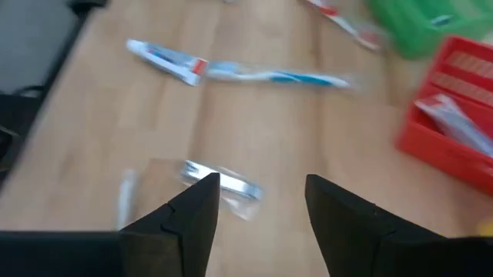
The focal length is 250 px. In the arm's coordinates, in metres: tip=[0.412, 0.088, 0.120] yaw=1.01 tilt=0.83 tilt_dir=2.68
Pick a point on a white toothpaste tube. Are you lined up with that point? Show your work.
White toothpaste tube: at (182, 65)
Going straight down, the gripper lands at: (271, 225)
Error right in the picture ≈ -0.100 m
Error up in the picture ≈ 0.183 m
Picture right, in the arm's axes = (cos(yaw), sin(yaw)) = (cos(1.01), sin(1.01)) = (0.532, 0.847)
Picture up, in the arm's axes = (-sin(yaw), cos(yaw)) = (-0.847, 0.532)
Move = error right * picture right + error up * picture up = -0.100 * (0.532, 0.847) + 0.183 * (-0.847, 0.532) = (-0.208, 0.013) m
Target = tip + move = (0.412, 0.088) + (-0.208, 0.013) = (0.204, 0.101) m
Distance to move = sqrt((-0.208)^2 + 0.013^2) = 0.208 m
Lined up (within 0.02 m)? 0.208 >= 0.02, so no
